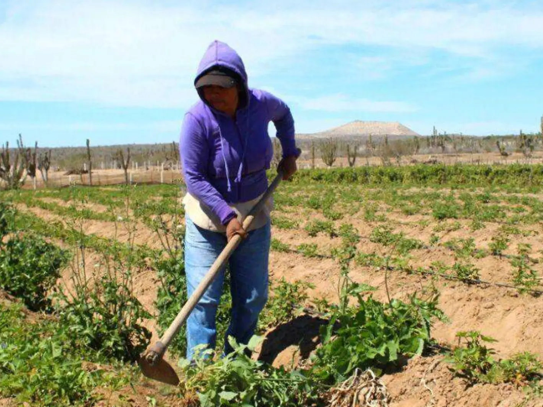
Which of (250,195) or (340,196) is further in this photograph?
(340,196)

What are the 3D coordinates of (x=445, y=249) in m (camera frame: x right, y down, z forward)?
(2.28, 0.60, 7.54)

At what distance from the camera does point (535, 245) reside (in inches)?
301

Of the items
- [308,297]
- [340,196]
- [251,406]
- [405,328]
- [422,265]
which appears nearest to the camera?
[251,406]

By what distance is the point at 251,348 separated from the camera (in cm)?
303

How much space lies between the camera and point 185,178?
334 cm

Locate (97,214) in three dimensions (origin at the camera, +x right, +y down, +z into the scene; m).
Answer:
(-4.00, 0.26, 13.35)

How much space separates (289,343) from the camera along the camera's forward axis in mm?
4104

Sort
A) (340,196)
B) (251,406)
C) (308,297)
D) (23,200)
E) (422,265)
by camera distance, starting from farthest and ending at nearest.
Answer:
(23,200)
(340,196)
(422,265)
(308,297)
(251,406)

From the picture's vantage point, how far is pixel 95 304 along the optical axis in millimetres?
4082

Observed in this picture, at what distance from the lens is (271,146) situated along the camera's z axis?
355 cm

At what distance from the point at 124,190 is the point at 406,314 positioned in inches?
87.2

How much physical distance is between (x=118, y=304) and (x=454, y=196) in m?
12.2

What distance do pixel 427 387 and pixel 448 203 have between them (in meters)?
9.88

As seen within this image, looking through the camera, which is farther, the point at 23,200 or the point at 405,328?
the point at 23,200

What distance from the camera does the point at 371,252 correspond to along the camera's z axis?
7901mm

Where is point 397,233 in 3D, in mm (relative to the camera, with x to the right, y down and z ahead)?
(2026, 480, 9290)

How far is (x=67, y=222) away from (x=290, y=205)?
9.34 metres

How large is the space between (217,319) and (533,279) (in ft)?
10.5

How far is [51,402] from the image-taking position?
114 inches

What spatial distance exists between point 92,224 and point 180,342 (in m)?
8.94

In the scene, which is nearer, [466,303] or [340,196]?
[466,303]

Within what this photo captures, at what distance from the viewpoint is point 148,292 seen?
6.37 metres
